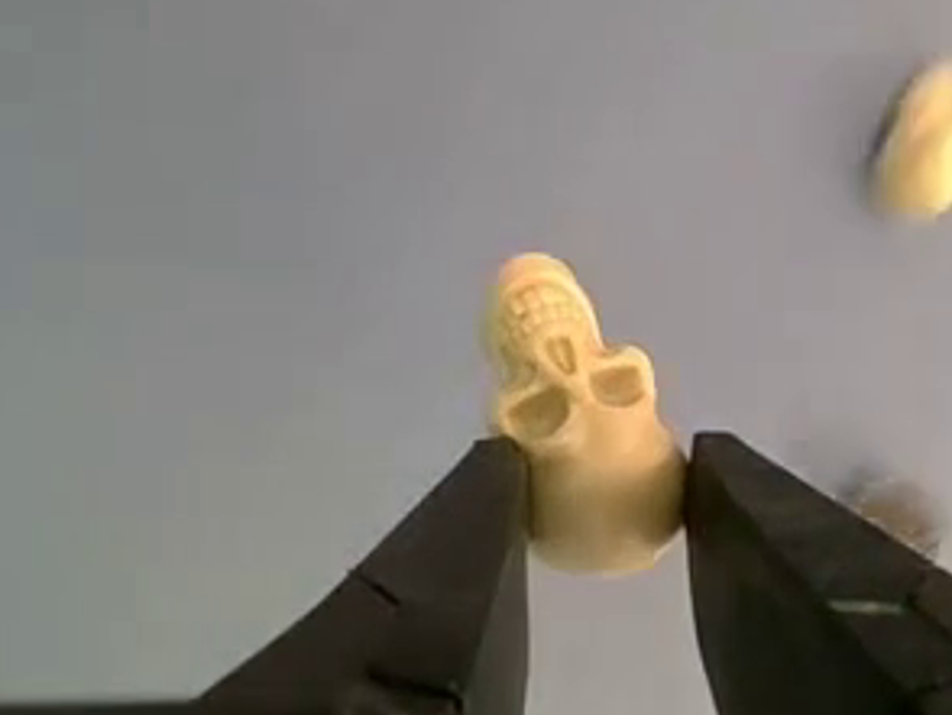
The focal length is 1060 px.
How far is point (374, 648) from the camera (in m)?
0.064
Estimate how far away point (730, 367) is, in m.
0.195
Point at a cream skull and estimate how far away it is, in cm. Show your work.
Position in the image: (574, 402)
Edge pixels: (526, 258), (631, 571)
Span in pixels = √((631 − 526)² + (571 − 258)²) = 330 px
Real span ≈ 3.5 cm
Distance from the camera = focal length × real span ÷ span in pixels = 1060 × 3.5 ÷ 330 = 11.2 cm
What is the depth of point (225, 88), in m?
0.144
